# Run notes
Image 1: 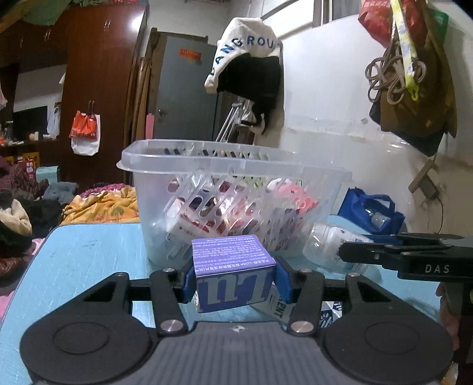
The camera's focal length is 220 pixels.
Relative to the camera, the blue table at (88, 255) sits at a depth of 22.6 cm.
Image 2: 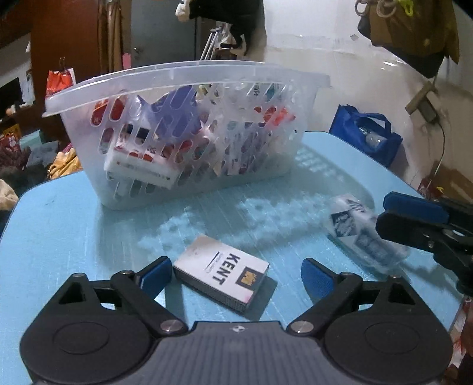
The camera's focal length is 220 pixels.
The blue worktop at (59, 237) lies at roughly 16.8 cm from the camera.
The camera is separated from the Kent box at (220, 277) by 13.5 cm.
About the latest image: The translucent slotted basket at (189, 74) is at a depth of 13.2 cm.
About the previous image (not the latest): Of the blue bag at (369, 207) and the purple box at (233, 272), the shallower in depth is the purple box.
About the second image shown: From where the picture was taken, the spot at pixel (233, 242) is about 18.0 cm away.
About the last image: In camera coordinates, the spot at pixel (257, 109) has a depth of 18.7 cm.
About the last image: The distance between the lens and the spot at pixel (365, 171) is 29.6 cm.
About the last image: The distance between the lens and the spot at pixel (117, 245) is 16.9 cm.
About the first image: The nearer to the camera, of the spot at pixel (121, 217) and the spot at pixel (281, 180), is the spot at pixel (281, 180).
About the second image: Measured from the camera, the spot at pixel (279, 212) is 21.2 cm away.
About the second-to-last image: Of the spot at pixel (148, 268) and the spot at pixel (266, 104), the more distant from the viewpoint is the spot at pixel (266, 104).
